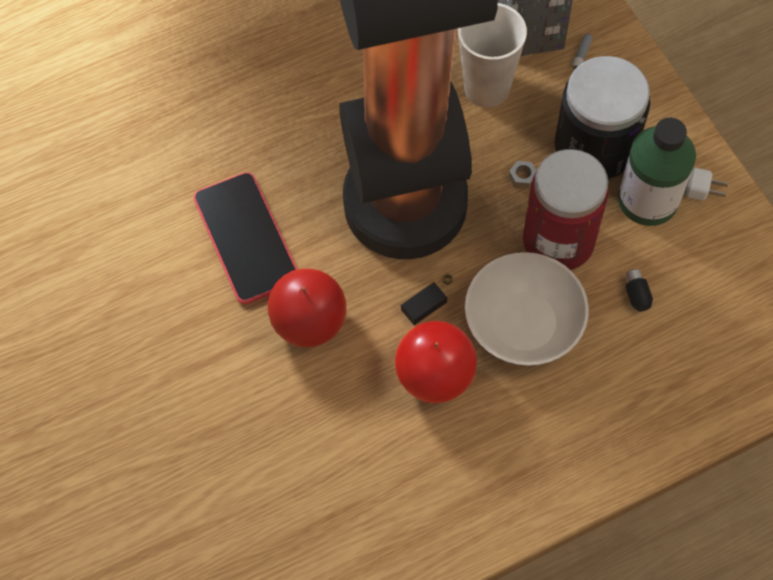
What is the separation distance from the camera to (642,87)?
132.3cm

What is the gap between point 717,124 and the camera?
2.42m

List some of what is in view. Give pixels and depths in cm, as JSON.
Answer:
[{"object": "nut", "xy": [522, 168], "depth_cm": 140.6}, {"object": "phone", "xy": [244, 236], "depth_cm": 137.7}]

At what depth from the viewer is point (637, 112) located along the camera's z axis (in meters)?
1.31

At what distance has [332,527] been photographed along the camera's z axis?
49.42 inches

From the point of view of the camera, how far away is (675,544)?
2.10 meters

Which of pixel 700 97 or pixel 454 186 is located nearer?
pixel 454 186

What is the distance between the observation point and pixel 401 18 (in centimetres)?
97.4

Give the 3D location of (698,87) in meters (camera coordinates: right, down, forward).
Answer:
(0.574, -0.371, 2.454)

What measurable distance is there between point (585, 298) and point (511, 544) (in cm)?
25.0

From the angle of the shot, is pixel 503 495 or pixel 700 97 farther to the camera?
pixel 700 97

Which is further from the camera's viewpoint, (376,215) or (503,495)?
(376,215)

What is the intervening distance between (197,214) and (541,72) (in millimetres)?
406

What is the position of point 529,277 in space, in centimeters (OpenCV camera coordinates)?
(14.4, -1.3, 134.5)

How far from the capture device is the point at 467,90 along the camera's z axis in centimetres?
143.5

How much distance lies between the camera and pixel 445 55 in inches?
42.41

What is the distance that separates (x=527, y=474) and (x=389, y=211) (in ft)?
0.96

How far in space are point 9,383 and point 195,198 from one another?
26.6cm
